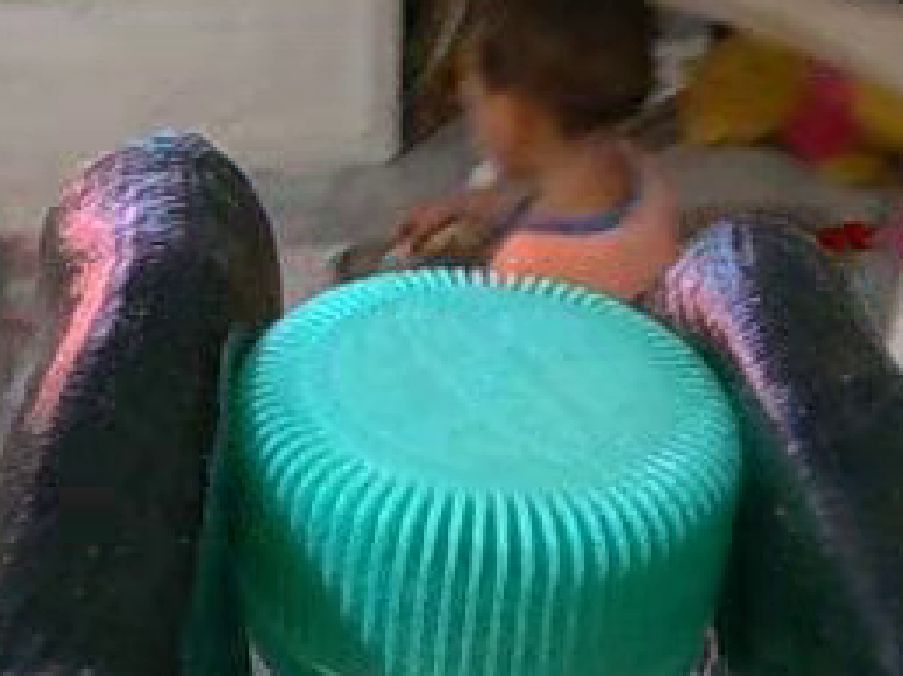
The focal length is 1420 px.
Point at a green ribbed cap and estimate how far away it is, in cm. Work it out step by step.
Location: (491, 471)
Edges: (236, 493), (726, 551)
Size in pixels = √((726 − 236)² + (551 − 493)²) = 493 px
Actual size ≈ 2.6 cm
Distance = focal length × actual size / size in pixels = 1420 × 2.6 / 493 = 7.5 cm
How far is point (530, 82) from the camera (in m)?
1.10
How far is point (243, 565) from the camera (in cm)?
7.4
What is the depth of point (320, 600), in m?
0.07
